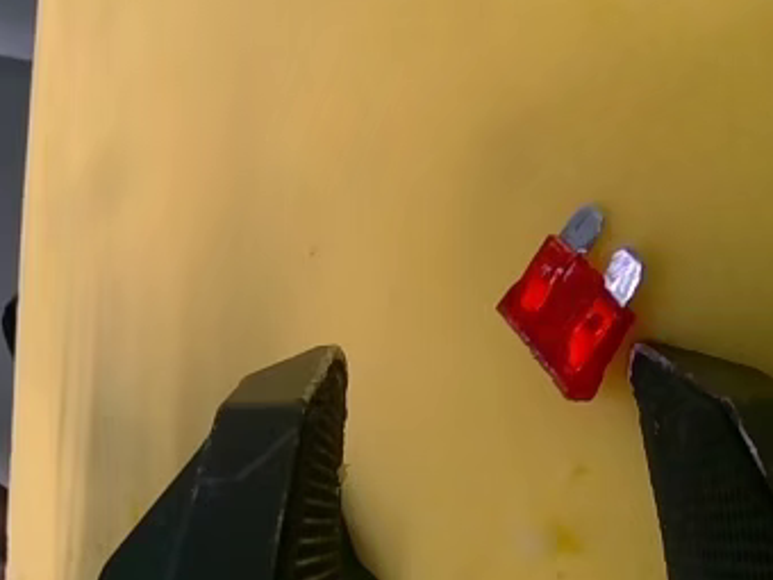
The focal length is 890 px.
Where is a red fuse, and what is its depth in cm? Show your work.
Pixel: (564, 308)
Edge pixels: (530, 348), (638, 261)
Size in pixels = sqrt((638 - 530)^2 + (348 - 261)^2) = 139 px
Real size ≈ 1.7 cm
Distance from the camera = focal length * real size / size in pixels = 890 * 1.7 / 139 = 10.9 cm
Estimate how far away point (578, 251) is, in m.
0.11
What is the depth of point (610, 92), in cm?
11.0
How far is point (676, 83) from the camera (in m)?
0.10
